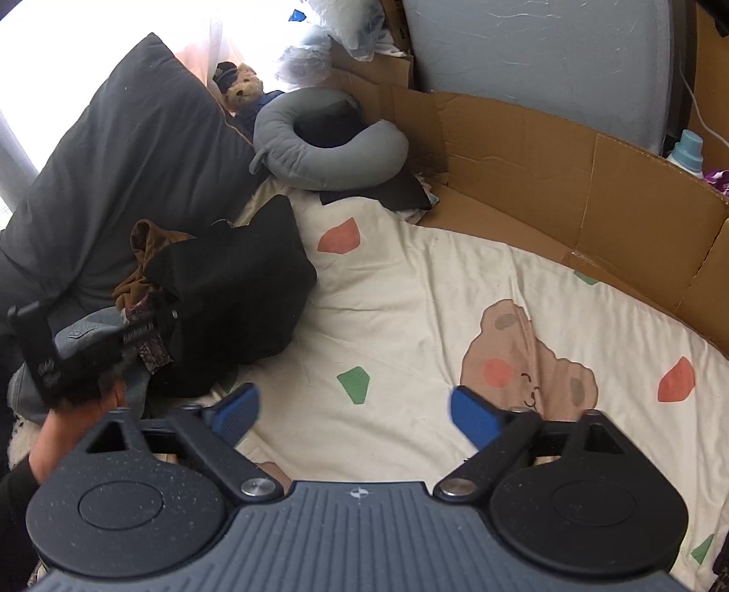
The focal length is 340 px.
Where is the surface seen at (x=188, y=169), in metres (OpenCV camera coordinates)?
(-0.328, -0.260, 0.542)

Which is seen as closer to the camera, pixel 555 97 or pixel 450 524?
pixel 450 524

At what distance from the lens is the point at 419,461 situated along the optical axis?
36.0 cm

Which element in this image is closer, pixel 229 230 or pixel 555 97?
pixel 555 97

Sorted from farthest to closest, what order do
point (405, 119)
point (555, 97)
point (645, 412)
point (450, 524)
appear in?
1. point (405, 119)
2. point (555, 97)
3. point (645, 412)
4. point (450, 524)

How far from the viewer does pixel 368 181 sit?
0.580 metres

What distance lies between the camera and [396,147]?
0.578m

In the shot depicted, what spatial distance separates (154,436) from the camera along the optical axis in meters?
0.074

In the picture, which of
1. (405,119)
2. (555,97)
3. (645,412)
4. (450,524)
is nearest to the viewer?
(450,524)

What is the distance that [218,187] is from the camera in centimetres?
57.6

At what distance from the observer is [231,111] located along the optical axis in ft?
1.959

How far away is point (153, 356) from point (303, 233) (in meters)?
0.321

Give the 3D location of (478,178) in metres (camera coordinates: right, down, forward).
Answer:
(0.220, -0.246, 0.589)

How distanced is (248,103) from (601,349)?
2.566 feet

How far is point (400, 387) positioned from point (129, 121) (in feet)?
2.118

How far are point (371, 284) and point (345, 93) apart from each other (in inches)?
17.43

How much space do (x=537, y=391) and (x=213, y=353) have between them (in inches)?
16.42

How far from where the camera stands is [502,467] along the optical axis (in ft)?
0.208

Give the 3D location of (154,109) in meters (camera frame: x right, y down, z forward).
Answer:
(-0.379, -0.361, 0.454)

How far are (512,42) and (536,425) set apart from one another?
532 mm

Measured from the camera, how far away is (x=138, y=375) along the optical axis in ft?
1.384

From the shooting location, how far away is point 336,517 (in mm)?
50
